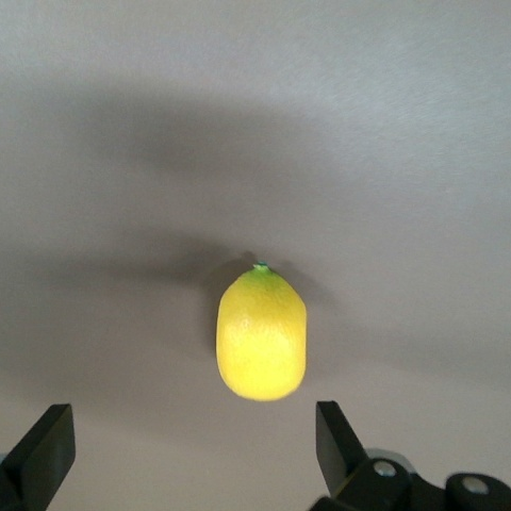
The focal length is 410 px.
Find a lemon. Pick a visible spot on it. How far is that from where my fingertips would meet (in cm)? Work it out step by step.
Where the fingertips would meet: pixel (195, 407), depth ≈ 16.4 cm
Lemon: pixel (261, 311), depth ≈ 23.8 cm
Forward = object depth − fingertip depth = 23.8 − 16.4 = 7.4 cm
Right of the fingertips ≈ 3.3 cm
Down from the fingertips ≈ -2.8 cm
Straight-line distance = √(forward² + right² + down²) = √(7.4² + 3.3² + (-2.8)²) = 8.6 cm
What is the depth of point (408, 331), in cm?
28.4
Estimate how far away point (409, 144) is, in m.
0.246
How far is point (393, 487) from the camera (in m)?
0.097
